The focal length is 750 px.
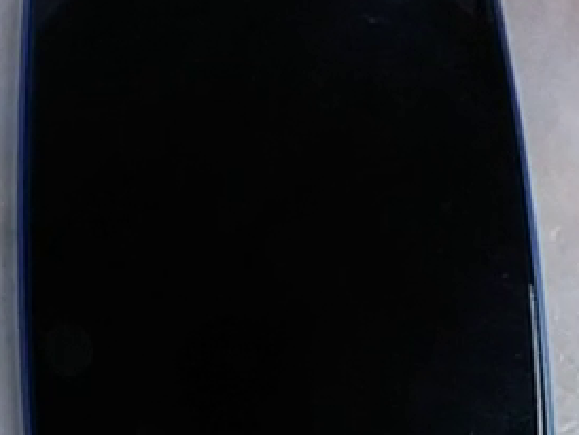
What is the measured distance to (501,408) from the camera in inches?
3.95

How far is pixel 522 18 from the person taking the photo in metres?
0.119

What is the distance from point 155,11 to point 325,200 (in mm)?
39

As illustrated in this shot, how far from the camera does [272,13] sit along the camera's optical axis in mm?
107

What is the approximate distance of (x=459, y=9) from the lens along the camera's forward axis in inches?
4.34

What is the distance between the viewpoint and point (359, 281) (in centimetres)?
10.1

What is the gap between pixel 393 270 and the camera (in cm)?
10.1

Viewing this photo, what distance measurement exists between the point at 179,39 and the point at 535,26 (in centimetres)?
5.9

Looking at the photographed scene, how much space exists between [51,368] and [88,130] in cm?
3.5

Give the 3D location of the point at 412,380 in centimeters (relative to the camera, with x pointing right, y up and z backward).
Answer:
(1.7, -2.2, -10.1)

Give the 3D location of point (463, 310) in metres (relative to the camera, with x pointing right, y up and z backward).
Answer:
(0.024, -0.013, -0.101)

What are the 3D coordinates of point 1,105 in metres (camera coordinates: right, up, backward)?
(-0.044, 0.018, -0.109)

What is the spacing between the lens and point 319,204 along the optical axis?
10.2 cm

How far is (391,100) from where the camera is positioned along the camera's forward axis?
0.345 ft

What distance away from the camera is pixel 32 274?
10.3 cm

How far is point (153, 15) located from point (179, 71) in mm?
10
